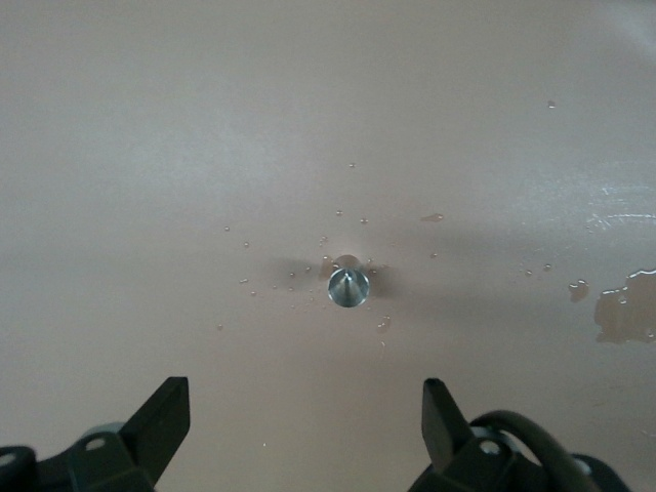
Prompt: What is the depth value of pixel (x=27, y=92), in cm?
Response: Estimated at 55.3 centimetres.

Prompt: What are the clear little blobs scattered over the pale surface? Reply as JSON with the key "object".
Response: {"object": "water droplets"}

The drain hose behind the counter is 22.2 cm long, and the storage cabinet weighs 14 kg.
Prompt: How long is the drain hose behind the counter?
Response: 22.2 cm

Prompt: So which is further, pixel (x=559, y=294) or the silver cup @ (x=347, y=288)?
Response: Looks like pixel (x=559, y=294).

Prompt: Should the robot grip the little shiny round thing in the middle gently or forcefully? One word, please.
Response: Gently

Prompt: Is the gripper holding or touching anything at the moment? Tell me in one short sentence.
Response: No, there is nothing between its open black jaws.

